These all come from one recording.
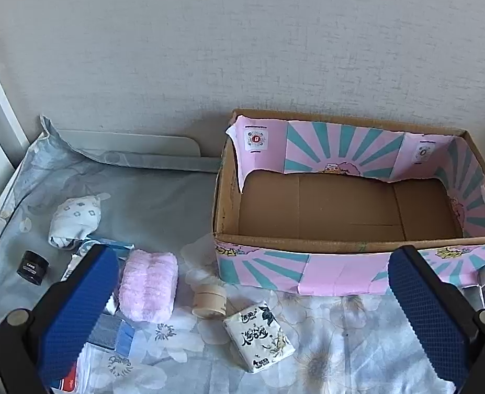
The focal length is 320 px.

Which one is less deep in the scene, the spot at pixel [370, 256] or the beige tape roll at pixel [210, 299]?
The spot at pixel [370, 256].

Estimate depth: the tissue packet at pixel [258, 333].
298 mm.

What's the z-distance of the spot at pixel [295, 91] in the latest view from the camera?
366 mm.

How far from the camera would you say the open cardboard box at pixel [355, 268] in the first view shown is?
294 mm.

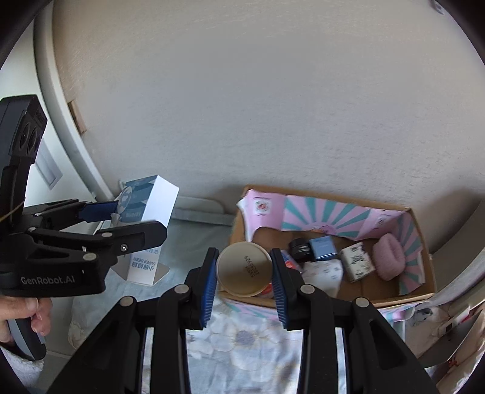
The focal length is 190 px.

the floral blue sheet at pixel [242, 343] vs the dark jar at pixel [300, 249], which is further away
The dark jar.

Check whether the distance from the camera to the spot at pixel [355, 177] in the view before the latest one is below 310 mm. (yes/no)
No.

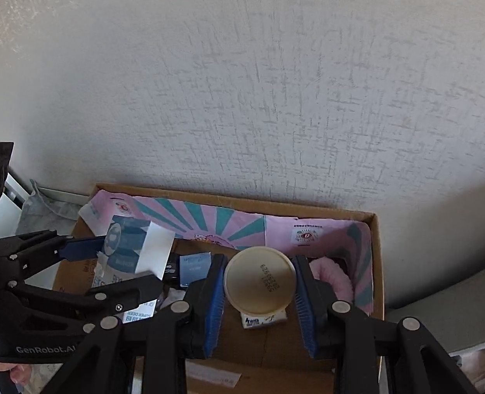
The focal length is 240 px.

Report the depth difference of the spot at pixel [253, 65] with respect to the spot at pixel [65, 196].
-247 mm.

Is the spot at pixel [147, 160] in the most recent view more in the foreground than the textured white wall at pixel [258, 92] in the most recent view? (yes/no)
No.

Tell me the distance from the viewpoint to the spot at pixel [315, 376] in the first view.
285 mm.

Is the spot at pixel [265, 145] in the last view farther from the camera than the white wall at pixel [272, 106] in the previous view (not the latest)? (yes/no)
No.

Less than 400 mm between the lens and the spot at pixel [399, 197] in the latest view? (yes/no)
Yes.

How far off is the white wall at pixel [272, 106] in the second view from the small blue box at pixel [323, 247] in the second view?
230 mm.

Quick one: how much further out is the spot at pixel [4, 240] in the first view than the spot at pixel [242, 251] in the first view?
85 mm.

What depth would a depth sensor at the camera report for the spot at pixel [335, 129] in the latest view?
151 mm.

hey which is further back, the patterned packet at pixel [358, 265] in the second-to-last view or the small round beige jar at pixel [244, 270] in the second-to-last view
The patterned packet.

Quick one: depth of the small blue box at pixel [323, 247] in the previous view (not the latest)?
286 mm.

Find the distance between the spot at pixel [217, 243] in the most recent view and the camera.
290 mm.

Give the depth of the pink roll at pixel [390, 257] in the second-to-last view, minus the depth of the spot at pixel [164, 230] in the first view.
-159 mm.

